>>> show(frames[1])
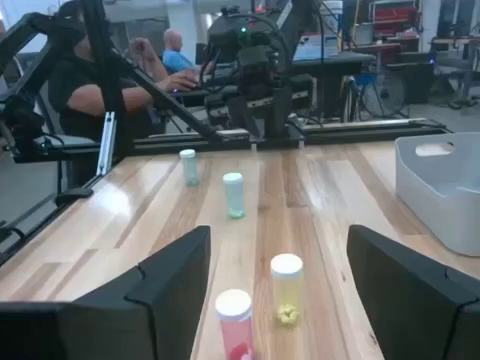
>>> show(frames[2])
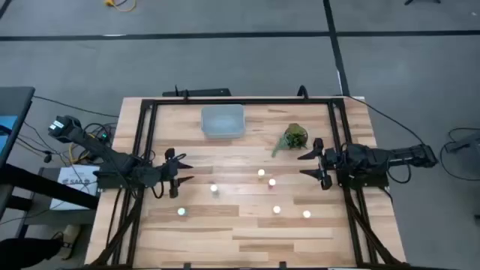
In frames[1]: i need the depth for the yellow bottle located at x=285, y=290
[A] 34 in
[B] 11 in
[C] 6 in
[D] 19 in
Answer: B
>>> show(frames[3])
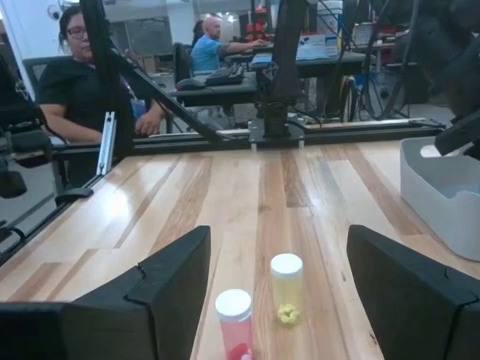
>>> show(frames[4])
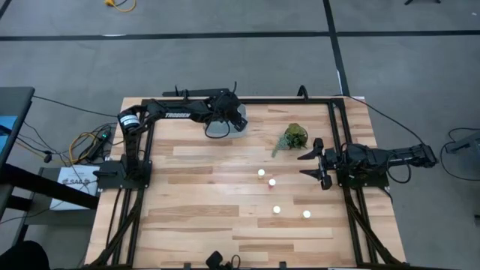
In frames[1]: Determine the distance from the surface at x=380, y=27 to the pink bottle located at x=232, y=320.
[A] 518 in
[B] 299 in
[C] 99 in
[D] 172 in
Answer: D
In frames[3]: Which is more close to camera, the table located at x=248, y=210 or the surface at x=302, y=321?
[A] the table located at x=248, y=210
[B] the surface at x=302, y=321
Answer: B
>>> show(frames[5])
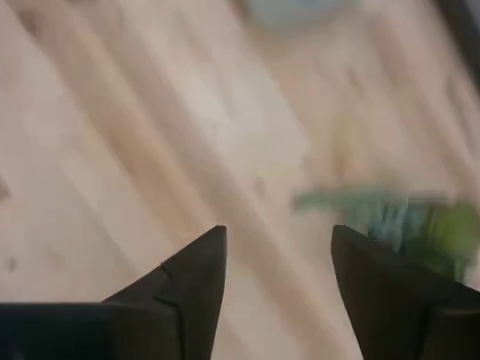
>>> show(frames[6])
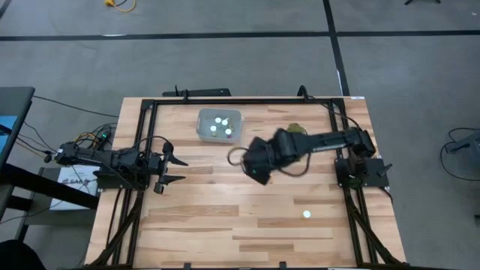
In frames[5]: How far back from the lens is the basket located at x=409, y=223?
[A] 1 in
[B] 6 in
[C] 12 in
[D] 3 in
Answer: C
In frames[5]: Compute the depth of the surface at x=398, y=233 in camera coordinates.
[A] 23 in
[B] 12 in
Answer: B
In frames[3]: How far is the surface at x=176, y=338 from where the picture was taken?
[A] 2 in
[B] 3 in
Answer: B
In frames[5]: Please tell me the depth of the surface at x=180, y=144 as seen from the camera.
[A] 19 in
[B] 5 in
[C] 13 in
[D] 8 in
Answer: C
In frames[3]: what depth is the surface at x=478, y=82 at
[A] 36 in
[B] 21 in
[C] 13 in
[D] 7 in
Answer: C
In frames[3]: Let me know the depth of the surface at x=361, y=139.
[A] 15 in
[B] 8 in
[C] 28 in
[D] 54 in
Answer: C
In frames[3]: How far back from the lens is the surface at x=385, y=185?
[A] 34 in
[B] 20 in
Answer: B
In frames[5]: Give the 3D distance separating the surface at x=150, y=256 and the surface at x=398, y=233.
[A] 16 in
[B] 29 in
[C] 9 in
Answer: C
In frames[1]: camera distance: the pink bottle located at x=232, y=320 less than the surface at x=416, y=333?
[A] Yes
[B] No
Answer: B
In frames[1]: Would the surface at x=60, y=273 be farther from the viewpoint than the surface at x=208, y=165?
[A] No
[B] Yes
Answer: A
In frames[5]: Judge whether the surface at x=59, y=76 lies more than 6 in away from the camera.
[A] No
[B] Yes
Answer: B
